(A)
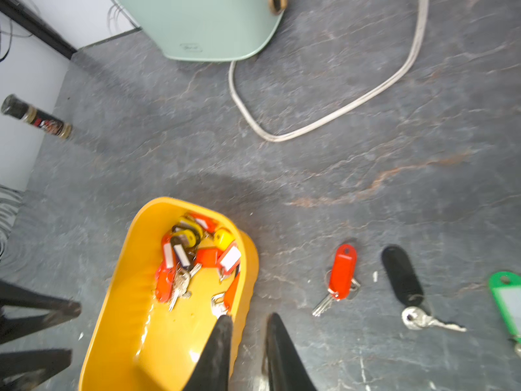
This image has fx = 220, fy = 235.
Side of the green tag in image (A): right.
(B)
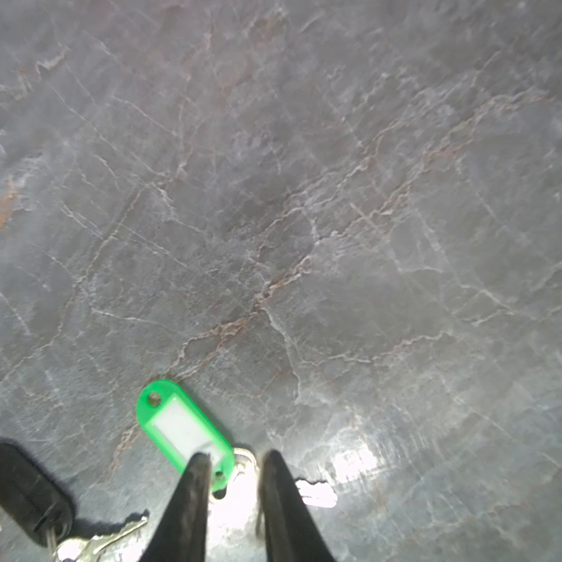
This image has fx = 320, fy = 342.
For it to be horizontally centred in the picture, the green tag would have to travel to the right.
